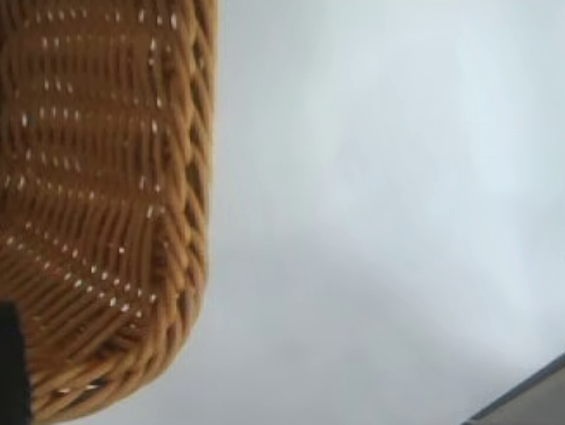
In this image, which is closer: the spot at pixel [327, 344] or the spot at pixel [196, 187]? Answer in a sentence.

In the depth comparison of the spot at pixel [327, 344] and the spot at pixel [196, 187], the closer one is the spot at pixel [196, 187].

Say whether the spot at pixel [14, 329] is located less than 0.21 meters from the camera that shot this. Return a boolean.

true

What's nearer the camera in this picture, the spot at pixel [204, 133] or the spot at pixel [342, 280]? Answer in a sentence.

Of the spot at pixel [204, 133] and the spot at pixel [342, 280], the lower depth value goes to the spot at pixel [204, 133].

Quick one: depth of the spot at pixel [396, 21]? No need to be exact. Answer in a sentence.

The distance from the camera to the spot at pixel [396, 21] is 0.43 meters.

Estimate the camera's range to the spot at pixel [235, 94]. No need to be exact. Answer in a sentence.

In camera coordinates, the spot at pixel [235, 94] has a depth of 0.39 meters.

